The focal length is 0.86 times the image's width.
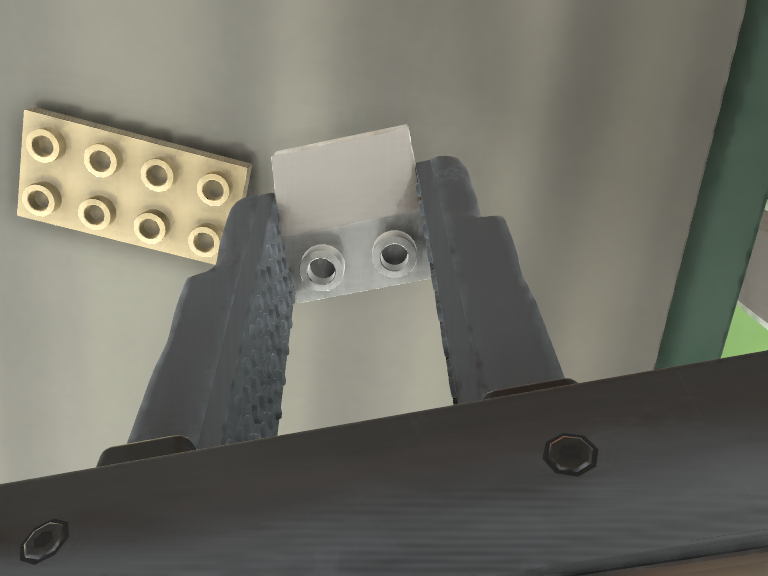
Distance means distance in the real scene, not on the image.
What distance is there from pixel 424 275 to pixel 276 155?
43mm

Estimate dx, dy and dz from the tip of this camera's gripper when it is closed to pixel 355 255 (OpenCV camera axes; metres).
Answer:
(0.001, 0.010, -0.007)

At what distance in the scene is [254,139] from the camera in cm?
19.3

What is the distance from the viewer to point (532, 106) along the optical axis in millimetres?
188

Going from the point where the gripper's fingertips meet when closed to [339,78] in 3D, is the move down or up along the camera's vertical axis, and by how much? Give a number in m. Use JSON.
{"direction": "up", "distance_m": 0.042}

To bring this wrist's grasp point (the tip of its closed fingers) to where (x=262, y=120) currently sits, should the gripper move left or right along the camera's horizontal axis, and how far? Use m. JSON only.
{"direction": "left", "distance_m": 0.028}

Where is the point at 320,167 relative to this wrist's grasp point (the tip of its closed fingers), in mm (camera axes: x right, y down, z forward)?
(-7, -10, -5)

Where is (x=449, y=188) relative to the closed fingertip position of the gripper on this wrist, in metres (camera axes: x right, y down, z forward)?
(0.020, -0.003, -0.022)

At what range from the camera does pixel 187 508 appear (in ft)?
0.208

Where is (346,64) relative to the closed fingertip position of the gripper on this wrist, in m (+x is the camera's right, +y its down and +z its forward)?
(-0.004, -0.046, 0.033)

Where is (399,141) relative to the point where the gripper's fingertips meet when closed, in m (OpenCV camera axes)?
(0.010, -0.015, -0.006)

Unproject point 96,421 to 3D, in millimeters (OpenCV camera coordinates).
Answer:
(-99, 46, 228)

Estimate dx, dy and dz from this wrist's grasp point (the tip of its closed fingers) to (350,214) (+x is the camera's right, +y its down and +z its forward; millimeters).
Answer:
(0, 1, -9)

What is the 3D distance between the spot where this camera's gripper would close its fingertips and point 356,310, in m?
0.065

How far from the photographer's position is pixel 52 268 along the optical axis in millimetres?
208

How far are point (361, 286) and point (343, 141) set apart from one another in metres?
0.033

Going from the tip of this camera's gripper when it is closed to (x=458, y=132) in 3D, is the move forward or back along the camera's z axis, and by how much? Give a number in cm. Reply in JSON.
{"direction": "forward", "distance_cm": 4.0}

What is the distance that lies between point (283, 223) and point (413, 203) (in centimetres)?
2.9

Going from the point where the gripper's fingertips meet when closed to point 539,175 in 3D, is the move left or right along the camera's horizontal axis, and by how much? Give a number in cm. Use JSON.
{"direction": "right", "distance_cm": 5.3}

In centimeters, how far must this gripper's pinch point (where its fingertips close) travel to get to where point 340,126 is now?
5.0
